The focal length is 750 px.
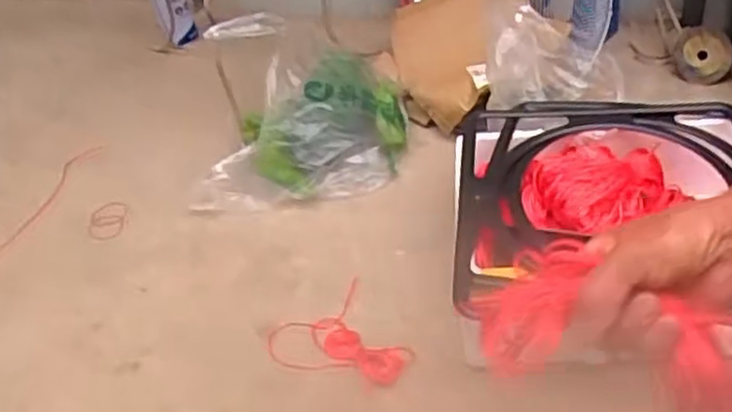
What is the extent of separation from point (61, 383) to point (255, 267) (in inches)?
10.46

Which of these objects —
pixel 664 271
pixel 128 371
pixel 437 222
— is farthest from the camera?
pixel 437 222

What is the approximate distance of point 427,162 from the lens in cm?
114.8

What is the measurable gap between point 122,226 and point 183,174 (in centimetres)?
12.9

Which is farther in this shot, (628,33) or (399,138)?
(628,33)

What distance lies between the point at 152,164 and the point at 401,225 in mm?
441

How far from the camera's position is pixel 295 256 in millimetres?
1053

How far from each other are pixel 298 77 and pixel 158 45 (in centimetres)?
53.8

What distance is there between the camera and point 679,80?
118.5cm

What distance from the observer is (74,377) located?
934 mm

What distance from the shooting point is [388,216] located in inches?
43.24

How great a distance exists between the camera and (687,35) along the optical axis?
46.73 inches

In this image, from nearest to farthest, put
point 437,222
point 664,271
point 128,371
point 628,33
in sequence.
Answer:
point 664,271 → point 128,371 → point 437,222 → point 628,33

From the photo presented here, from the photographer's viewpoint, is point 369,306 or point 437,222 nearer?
point 369,306

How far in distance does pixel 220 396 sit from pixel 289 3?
0.96 m

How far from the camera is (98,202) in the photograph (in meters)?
1.18

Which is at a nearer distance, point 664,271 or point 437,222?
point 664,271

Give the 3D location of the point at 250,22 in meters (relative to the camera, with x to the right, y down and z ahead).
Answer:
(-0.174, -0.282, 1.149)

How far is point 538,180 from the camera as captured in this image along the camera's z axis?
88.9cm

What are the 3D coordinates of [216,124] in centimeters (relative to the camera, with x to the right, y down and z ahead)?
(-26.3, -14.8, 136.1)

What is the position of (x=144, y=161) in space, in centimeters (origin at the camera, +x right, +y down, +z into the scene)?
(-35.9, -7.5, 126.6)

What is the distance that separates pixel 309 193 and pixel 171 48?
23.95 inches

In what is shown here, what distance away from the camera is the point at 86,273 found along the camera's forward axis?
1.06 metres
